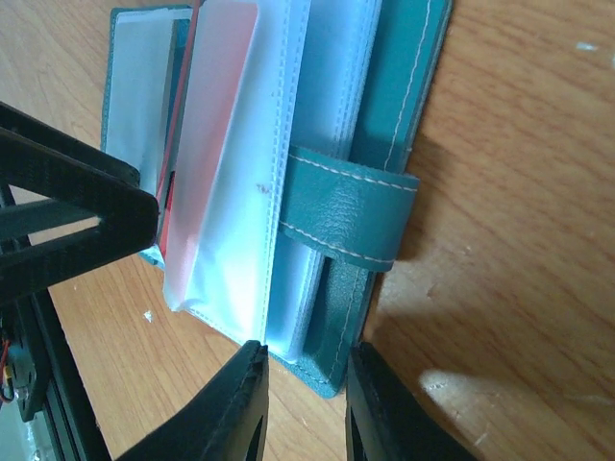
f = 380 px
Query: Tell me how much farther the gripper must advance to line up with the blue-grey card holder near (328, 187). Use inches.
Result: 0.3 inches.
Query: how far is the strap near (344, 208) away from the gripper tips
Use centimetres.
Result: The fingertips are 4.0 centimetres from the strap near (344, 208).
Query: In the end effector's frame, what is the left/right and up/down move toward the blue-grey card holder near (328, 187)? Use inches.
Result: The sideways and vertical offset from the gripper's axis to the blue-grey card holder near (328, 187) is 0.1 inches right and 1.7 inches up.
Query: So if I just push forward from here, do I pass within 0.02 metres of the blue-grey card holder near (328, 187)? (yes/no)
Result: No.
